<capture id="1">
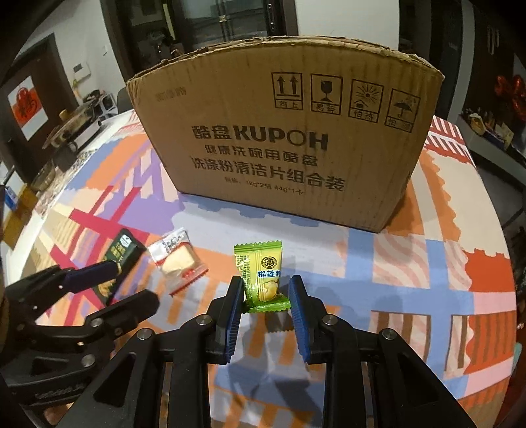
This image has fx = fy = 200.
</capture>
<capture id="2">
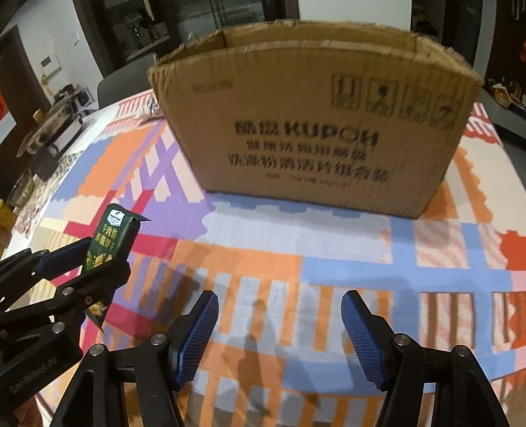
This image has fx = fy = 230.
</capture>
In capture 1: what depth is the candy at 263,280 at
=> 116 mm
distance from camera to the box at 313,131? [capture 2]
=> 148 mm
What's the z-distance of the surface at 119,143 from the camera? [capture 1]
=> 399 mm
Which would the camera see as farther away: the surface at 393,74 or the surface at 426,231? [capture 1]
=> The surface at 426,231
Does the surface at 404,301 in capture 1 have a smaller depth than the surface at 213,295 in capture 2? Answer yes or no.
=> No
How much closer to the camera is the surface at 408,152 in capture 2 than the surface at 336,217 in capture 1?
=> 41 mm
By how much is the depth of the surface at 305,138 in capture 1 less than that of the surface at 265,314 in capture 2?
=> 50 mm
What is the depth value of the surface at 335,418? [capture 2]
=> 109 mm
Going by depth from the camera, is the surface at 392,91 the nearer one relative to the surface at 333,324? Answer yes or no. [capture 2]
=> Yes
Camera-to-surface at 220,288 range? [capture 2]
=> 186 mm
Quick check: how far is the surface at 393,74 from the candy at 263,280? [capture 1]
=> 134 mm
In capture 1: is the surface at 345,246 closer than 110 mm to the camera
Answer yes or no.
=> No
